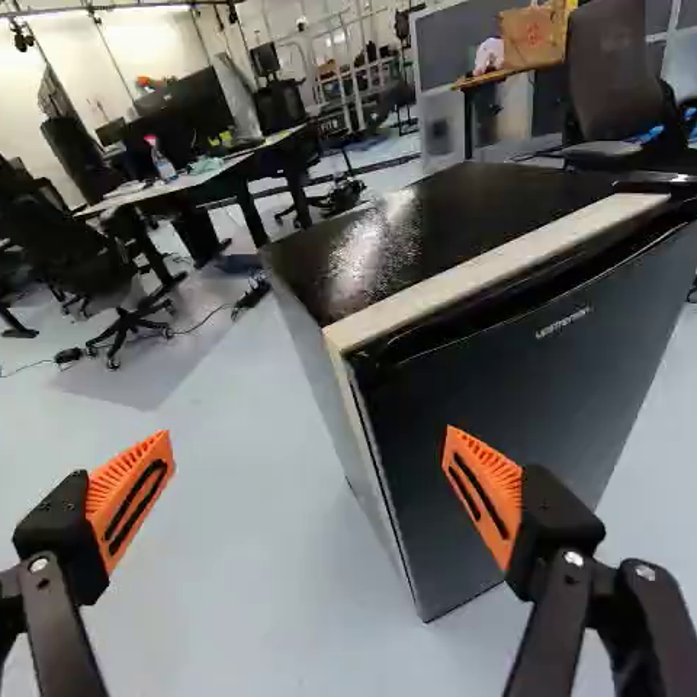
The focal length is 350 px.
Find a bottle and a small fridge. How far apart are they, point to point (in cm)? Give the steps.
Bottle: at (167, 173), depth ≈ 213.5 cm
Small fridge: at (495, 301), depth ≈ 34.3 cm
Gap in the image plane ≈ 153.6 cm
Depth gap = 213.5 − 34.3 = 179.2 cm
Straight-line distance = √(gap in the image plane² + depth gap²) = √(153.6² + 179.2²) = 236.0 cm
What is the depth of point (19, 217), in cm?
154.2
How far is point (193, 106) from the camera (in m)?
2.058
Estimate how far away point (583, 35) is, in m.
1.081
